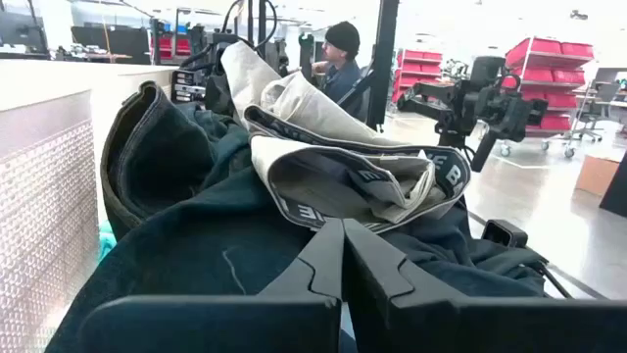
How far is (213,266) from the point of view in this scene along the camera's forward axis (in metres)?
0.210

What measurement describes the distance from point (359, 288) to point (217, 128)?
32.4 cm

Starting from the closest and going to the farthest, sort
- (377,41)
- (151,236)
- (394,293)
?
(394,293) < (151,236) < (377,41)

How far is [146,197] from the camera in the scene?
0.247m

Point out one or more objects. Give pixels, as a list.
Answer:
- lettered waistband [362, 181]
- person [337, 59]

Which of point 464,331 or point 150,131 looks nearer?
point 464,331

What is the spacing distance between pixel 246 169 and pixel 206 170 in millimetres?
42

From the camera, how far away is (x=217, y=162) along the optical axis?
11.78 inches

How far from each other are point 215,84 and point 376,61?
0.420 meters

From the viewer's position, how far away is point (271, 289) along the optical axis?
0.199ft

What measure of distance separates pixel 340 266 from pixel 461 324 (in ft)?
0.117

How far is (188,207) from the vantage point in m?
0.227

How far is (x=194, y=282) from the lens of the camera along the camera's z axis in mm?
200

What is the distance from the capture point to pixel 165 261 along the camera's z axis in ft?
0.686

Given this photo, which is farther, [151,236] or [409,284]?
[151,236]

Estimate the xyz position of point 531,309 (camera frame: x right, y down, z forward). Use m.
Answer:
(0.024, 0.014, 0.035)

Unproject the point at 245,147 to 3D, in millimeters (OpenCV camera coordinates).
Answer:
(-72, -32, 323)

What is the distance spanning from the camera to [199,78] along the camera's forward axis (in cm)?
59.0
